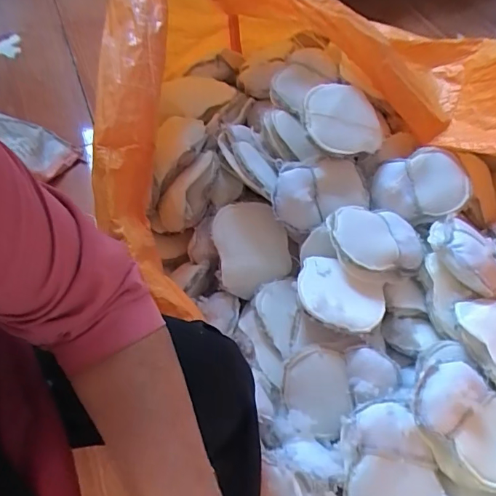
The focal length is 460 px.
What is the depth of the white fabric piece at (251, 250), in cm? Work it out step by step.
Edges: (247, 201), (247, 299)
True size ~ 18.8 cm
Apparent size = 299 - 201 = 98 px
Distance = focal length * true size / apparent size = 460 * 18.8 / 98 = 88.2 cm
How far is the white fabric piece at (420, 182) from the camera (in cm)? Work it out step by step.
Edges: (371, 186), (471, 186)
True size ~ 19.3 cm
Apparent size = 471 - 371 = 100 px
Distance = focal length * true size / apparent size = 460 * 19.3 / 100 = 88.8 cm
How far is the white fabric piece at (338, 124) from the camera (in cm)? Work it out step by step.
Edges: (303, 121), (379, 121)
True size ~ 14.5 cm
Apparent size = 379 - 303 = 76 px
Distance = focal length * true size / apparent size = 460 * 14.5 / 76 = 87.8 cm
